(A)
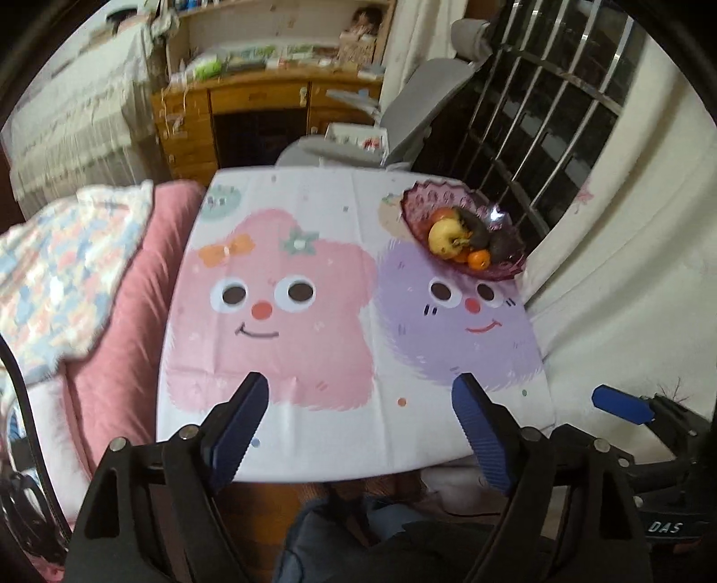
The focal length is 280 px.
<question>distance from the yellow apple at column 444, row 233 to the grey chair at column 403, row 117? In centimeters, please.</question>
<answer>The distance from the yellow apple at column 444, row 233 to the grey chair at column 403, row 117 is 57.3 centimetres.</answer>
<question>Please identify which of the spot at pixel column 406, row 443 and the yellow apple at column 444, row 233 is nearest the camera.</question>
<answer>For the spot at pixel column 406, row 443 versus the yellow apple at column 444, row 233, closer to the camera is the spot at pixel column 406, row 443.</answer>
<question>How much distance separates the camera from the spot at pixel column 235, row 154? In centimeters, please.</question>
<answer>The spot at pixel column 235, row 154 lies at roughly 140.2 centimetres from the camera.</answer>
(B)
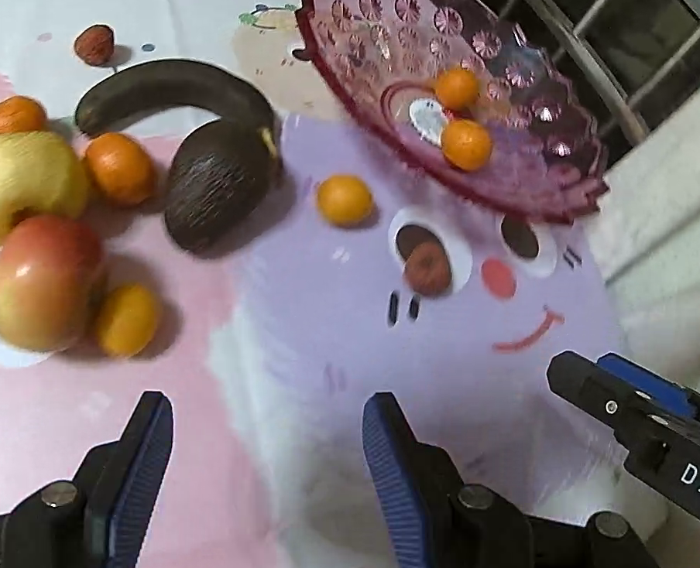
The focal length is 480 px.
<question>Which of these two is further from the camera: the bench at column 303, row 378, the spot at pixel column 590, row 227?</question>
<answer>In terms of distance to the camera, between the bench at column 303, row 378 and the spot at pixel column 590, row 227 the larger belongs to the spot at pixel column 590, row 227.</answer>
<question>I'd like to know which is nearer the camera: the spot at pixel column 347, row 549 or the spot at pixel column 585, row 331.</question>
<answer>From the camera's viewpoint, the closer of the spot at pixel column 347, row 549 and the spot at pixel column 585, row 331 is the spot at pixel column 347, row 549.</answer>
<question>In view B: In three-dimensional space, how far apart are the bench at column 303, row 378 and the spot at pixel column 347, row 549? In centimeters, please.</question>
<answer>As the crow flies, the bench at column 303, row 378 to the spot at pixel column 347, row 549 is 9.8 centimetres.</answer>
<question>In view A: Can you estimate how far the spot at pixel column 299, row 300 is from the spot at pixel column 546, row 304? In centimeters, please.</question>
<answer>The real-world distance between the spot at pixel column 546, row 304 and the spot at pixel column 299, row 300 is approximately 46.8 centimetres.</answer>
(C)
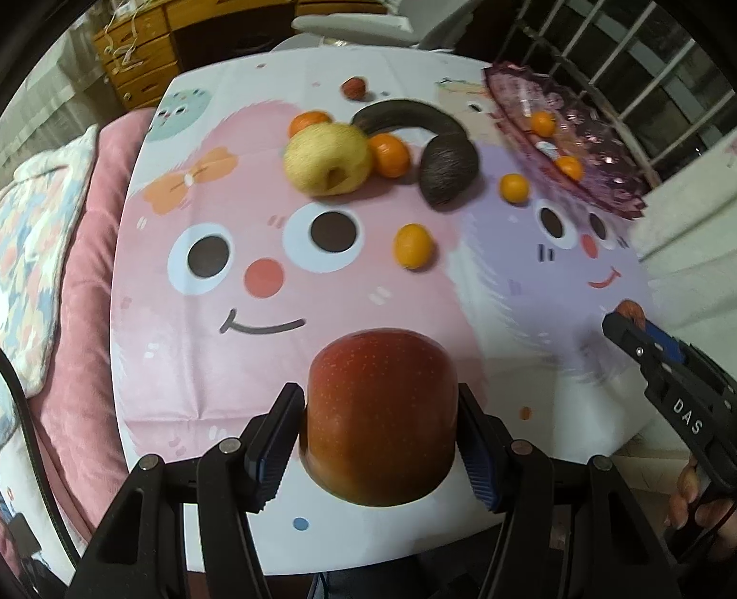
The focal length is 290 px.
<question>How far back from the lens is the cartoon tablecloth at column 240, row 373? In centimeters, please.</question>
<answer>The camera sees the cartoon tablecloth at column 240, row 373 at a depth of 20.2 centimetres.</answer>
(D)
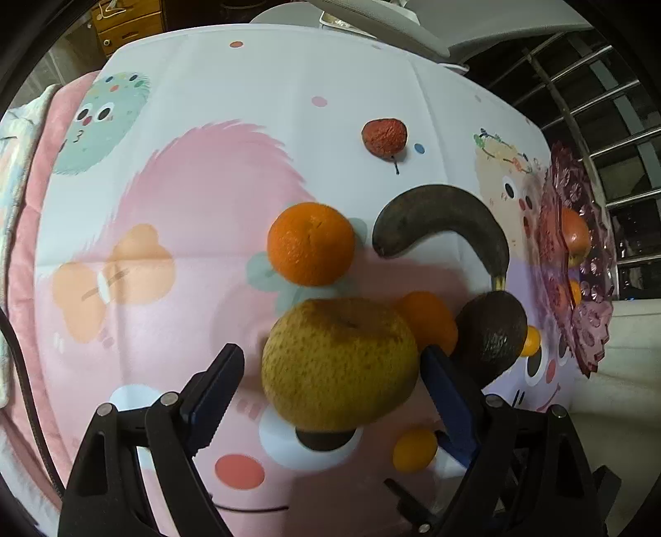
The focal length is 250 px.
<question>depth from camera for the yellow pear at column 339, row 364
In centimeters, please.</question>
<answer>From where the picture was taken, the yellow pear at column 339, row 364 is about 8.5 centimetres away.</answer>
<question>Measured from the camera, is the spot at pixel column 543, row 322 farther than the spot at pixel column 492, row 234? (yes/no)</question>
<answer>yes</answer>
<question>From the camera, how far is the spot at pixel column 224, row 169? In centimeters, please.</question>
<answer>The distance between the lens and the spot at pixel column 224, row 169 is 13.9 centimetres.</answer>
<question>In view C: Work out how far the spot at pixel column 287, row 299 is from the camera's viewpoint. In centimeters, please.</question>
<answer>The z-distance from the camera to the spot at pixel column 287, row 299 is 22.2 centimetres.</answer>
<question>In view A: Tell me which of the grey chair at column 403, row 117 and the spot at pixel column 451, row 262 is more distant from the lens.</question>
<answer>In terms of distance to the camera, between the grey chair at column 403, row 117 and the spot at pixel column 451, row 262 the larger belongs to the grey chair at column 403, row 117.</answer>
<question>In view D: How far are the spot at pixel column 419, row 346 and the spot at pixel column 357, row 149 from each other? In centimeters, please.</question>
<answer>The vector from the spot at pixel column 419, row 346 to the spot at pixel column 357, row 149 has a length of 13.8 centimetres.</answer>
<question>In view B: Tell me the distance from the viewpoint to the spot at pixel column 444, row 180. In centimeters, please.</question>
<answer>From where the picture was taken, the spot at pixel column 444, row 180 is about 25.9 centimetres away.</answer>
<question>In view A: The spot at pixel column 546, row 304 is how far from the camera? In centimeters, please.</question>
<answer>The depth of the spot at pixel column 546, row 304 is 45.6 centimetres.</answer>
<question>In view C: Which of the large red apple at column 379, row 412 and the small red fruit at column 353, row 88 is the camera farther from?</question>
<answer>Given the large red apple at column 379, row 412 and the small red fruit at column 353, row 88, the farther one from the lens is the small red fruit.</answer>
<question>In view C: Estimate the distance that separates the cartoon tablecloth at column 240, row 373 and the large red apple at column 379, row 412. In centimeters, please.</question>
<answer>A straight line from the cartoon tablecloth at column 240, row 373 to the large red apple at column 379, row 412 would be 16.4 centimetres long.</answer>
